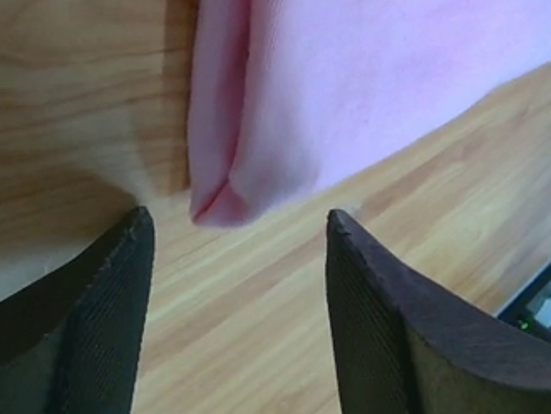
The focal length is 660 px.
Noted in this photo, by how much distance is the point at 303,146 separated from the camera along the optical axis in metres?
0.140

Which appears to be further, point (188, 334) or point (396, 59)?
point (188, 334)

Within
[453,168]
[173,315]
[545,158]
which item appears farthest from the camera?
[545,158]

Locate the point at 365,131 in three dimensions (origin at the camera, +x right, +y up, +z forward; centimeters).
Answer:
(2.1, 1.8, 15.7)

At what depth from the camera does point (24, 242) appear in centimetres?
12.7

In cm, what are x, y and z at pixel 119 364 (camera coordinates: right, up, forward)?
(-2.6, -2.6, 11.0)

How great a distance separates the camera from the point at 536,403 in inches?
1.81

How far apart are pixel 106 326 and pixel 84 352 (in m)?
0.013

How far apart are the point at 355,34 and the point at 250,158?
3.3 centimetres

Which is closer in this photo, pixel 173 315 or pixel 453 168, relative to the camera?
pixel 173 315

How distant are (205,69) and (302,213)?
87mm

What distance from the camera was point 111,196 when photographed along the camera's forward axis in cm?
13.8

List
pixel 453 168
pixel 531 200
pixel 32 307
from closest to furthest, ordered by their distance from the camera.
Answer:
pixel 32 307 < pixel 453 168 < pixel 531 200

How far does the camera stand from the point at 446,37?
16.1 centimetres

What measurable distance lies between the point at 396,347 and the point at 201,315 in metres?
0.121

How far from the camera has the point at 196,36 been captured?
0.416ft

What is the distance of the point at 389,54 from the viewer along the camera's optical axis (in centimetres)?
14.7

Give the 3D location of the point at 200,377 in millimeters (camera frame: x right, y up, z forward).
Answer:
(-25, -56, 220)

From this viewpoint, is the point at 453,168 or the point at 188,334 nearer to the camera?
the point at 188,334

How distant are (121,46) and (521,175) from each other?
1.056 ft

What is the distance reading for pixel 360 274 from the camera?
106mm

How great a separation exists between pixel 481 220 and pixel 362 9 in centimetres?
27.2

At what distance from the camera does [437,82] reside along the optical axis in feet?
0.558
